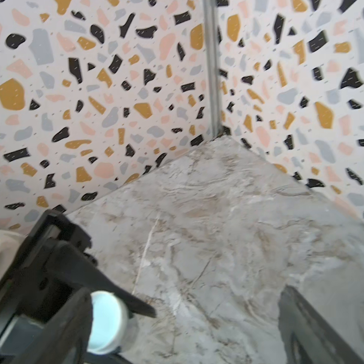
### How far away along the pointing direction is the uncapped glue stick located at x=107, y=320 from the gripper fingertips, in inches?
Roughly 0.6 inches ahead of the tips.

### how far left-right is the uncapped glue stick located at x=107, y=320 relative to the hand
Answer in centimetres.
It comes to 3.7 centimetres to the left.

